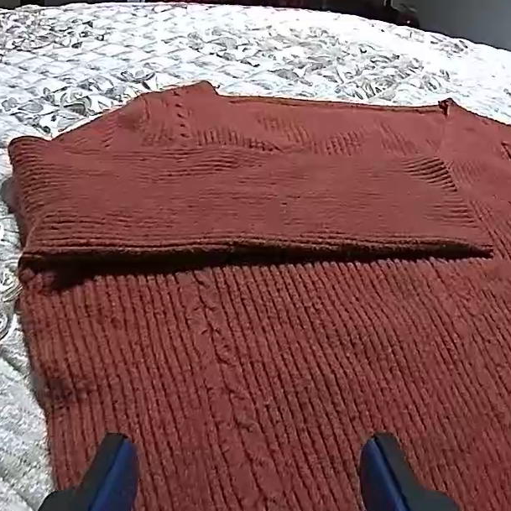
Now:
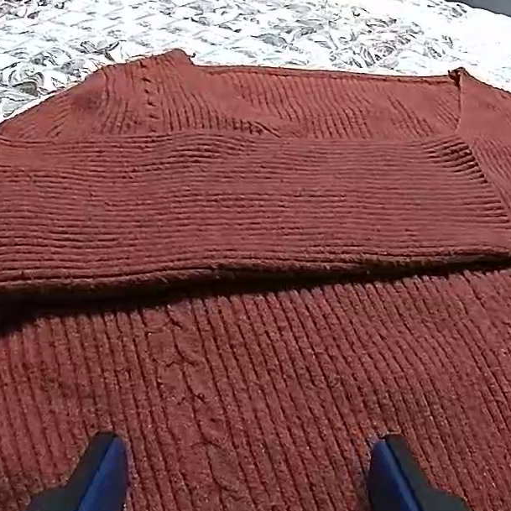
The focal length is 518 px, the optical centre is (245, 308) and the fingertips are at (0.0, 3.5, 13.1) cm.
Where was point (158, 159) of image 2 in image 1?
[188, 167]
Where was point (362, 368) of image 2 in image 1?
[340, 318]
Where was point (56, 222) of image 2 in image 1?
[111, 208]
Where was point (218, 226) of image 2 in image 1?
[234, 215]
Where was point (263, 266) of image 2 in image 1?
[268, 245]
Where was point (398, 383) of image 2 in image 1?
[367, 329]
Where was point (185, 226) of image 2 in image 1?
[209, 214]
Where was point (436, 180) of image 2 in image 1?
[413, 188]
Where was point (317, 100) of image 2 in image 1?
[321, 125]
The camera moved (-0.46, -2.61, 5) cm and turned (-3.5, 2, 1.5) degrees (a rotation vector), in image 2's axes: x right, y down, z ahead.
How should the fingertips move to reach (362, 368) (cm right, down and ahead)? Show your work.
Match in image 1: (340, 318)
Lens distortion: small
Corrected for the turn = (340, 318) rotated by (3.5, -2, -1.5) degrees = (321, 284)
Disparity in y = 284 - 368 = -84 px
Pixels from centre = 284 - 308 = -24 px
Depth = (focal length · move down - pixels from centre · move ahead) / disparity = (518 · (-2.61) - (-24) · 5) / (-84) = (-1351.98 - (-120)) / (-84) = -1231.98 / (-84) = 14.7 cm
Right of the camera = (x - centre x) · depth / focal length = (362 - 245) · 14.7 / 518 = 3.3 cm
Down from the camera = (y - centre y) · depth / focal length = (368 - 308) · 14.7 / 518 = 1.7 cm
Offset = (right, down, depth) - fingertips = (3.3, 1.7, 14.7) - (0.0, 3.5, 13.1) = (3.3, -1.8, 1.6) cm
Between the fingers? no
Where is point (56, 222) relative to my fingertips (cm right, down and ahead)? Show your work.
Match in image 1: (111, 208)
Lens distortion: large, but it has little effect on this depth
Corrected for the turn = (111, 208) rotated by (3.5, -2, -1.5) degrees = (86, 177)
Disparity in y = 177 - 222 = -45 px
Pixels from centre = 177 - 308 = -131 px
Depth = (focal length · move down - pixels from centre · move ahead) / disparity = (518 · (-2.61) - (-131) · 5) / (-45) = (-1351.98 - (-655)) / (-45) = -696.98 / (-45) = 15.5 cm
Right of the camera ≈ -6.0 cm
Down from the camera ≈ -2.7 cm
Offset = (right, down, depth) - fingertips = (-6.0, -2.7, 15.5) - (0.0, 3.5, 13.1) = (-6.0, -6.2, 2.4) cm
Between the fingers? no
